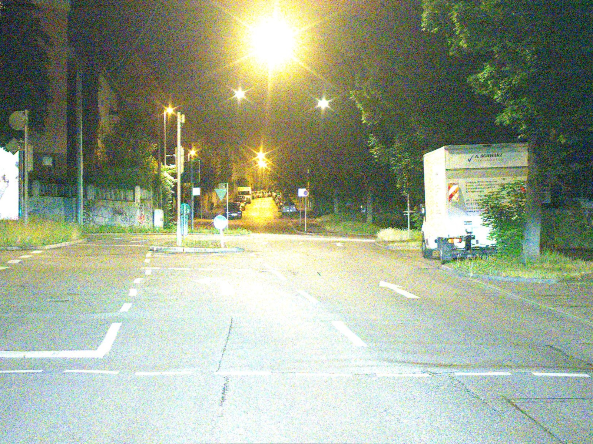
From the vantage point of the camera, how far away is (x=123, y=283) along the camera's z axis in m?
23.4

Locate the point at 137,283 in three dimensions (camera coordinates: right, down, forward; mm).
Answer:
(-2937, 1140, 23378)

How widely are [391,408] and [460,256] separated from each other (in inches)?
933

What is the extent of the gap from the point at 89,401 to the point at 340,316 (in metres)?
7.95

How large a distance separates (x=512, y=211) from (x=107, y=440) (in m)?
22.1

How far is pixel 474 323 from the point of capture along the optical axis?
17.1 meters

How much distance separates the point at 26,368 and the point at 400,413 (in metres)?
4.08

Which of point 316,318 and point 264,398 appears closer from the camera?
point 264,398

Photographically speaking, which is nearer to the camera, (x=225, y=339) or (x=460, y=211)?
(x=225, y=339)

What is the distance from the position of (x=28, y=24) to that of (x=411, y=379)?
42.0 m

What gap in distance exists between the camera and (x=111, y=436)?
8453 mm

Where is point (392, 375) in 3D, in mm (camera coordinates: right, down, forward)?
(866, 1383, 11518)

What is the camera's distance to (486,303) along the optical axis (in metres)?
20.5

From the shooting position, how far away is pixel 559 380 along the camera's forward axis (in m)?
11.4

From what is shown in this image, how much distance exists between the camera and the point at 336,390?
34.9 feet

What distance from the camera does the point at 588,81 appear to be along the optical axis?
2612cm

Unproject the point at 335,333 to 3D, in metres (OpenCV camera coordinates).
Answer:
(0.47, 1.34, 15.32)

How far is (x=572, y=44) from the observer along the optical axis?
26432mm

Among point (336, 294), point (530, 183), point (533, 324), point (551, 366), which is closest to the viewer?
point (551, 366)

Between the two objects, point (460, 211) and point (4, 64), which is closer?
point (460, 211)

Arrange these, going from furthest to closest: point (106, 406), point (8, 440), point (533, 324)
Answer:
point (533, 324) → point (106, 406) → point (8, 440)

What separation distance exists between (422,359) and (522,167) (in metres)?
19.6

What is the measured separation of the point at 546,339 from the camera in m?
15.0
